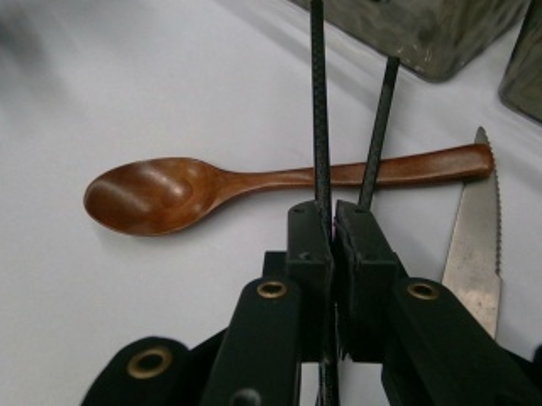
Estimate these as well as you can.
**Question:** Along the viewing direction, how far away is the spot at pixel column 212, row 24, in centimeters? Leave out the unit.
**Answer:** 24.9

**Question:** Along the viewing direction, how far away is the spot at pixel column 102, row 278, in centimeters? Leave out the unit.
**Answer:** 17.6

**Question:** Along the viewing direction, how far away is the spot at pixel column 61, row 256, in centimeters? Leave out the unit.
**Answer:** 18.8

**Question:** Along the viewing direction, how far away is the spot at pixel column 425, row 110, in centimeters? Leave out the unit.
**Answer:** 17.4

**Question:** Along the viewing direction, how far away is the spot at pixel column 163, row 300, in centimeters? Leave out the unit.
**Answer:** 16.3

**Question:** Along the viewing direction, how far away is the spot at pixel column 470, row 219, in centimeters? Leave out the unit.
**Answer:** 14.4

